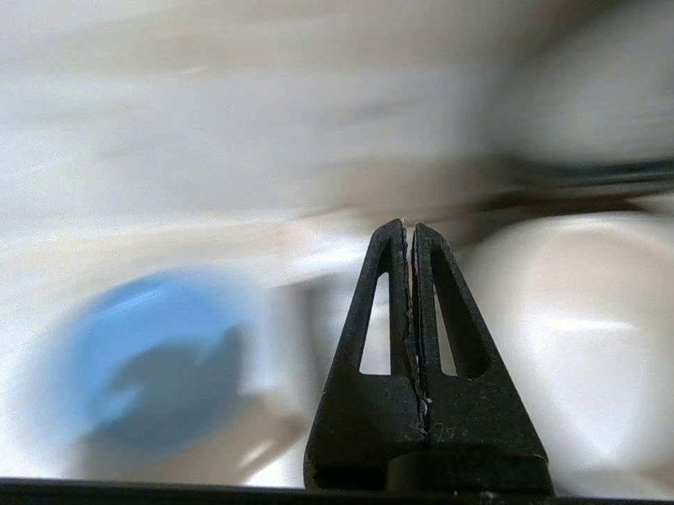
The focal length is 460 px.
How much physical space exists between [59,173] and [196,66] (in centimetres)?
16.5

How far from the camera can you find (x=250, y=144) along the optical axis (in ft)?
1.436

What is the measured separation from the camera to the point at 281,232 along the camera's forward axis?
0.523 meters

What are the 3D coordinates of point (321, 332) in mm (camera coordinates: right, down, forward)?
(-15, 82, 465)

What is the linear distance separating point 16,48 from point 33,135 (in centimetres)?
7.4

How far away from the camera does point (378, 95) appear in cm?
42.3

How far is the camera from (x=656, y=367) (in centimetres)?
39.2

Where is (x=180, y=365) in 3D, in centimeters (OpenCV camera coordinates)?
(-15.1, 11.1, 44.4)

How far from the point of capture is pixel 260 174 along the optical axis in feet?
1.524

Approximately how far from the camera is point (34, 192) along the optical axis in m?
0.429

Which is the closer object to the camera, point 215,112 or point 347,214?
point 215,112

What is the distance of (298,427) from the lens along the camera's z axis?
40.7 cm

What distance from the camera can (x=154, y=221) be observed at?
18.91 inches

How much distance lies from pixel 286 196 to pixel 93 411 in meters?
0.273

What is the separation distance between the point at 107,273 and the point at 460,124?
410mm

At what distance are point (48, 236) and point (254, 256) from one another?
206 millimetres

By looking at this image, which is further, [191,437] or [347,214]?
[347,214]

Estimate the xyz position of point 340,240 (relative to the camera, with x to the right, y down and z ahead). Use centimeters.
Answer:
(0.5, -1.4, 52.8)

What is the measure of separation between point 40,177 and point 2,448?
23.6 cm

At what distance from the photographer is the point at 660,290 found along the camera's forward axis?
38.6 centimetres
